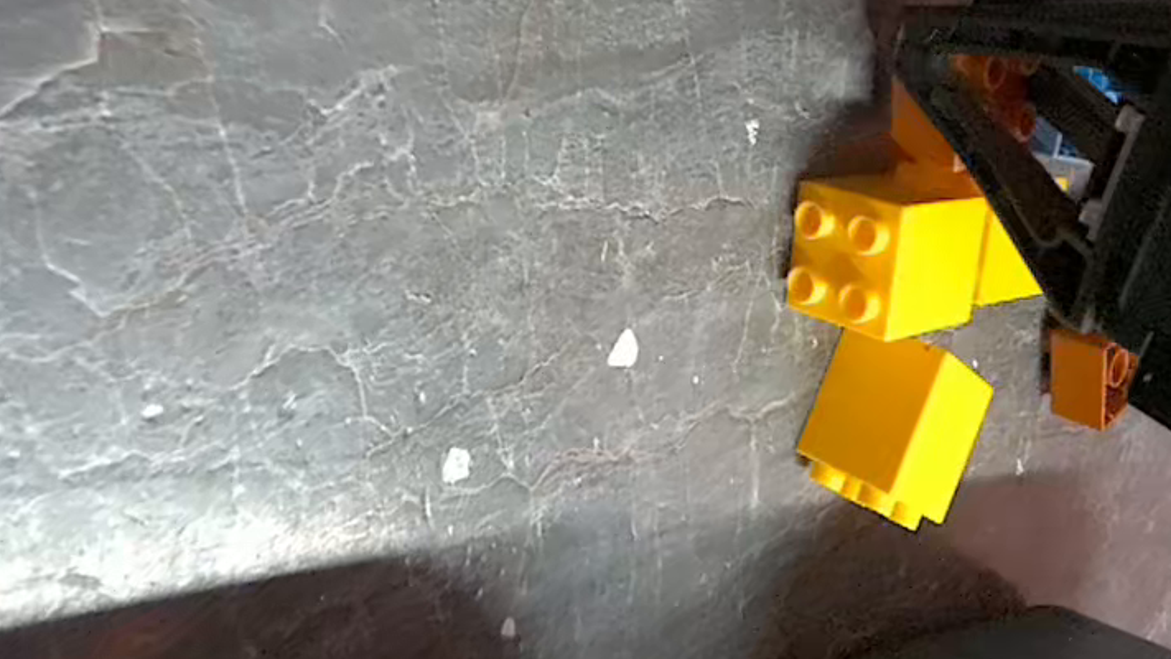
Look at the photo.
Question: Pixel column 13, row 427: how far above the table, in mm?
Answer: It's 0 mm up.

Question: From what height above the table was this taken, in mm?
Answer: The camera is at 175 mm.

